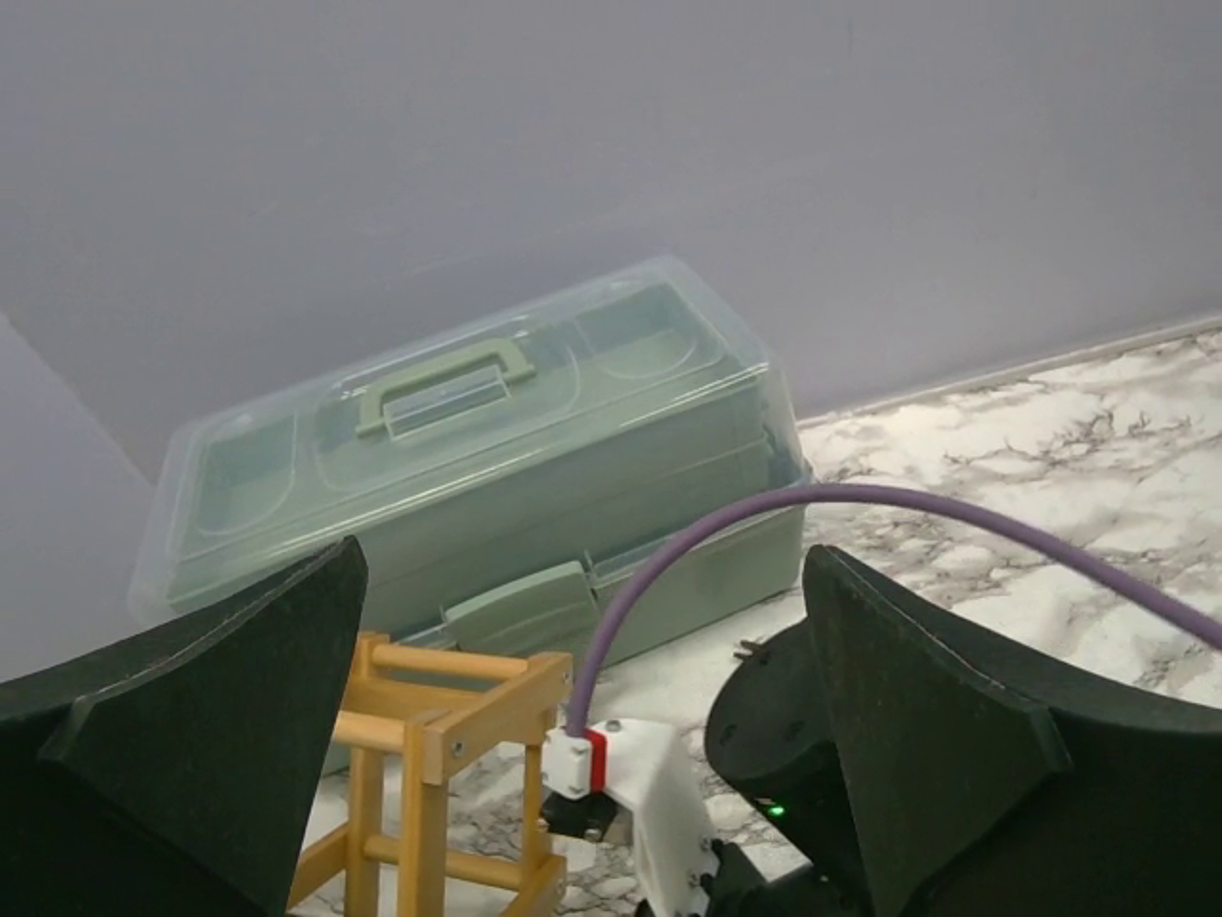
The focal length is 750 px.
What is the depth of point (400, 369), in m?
0.530
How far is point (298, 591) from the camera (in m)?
0.119
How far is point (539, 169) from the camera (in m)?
0.557
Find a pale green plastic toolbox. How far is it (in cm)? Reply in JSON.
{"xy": [478, 459], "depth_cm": 44.1}
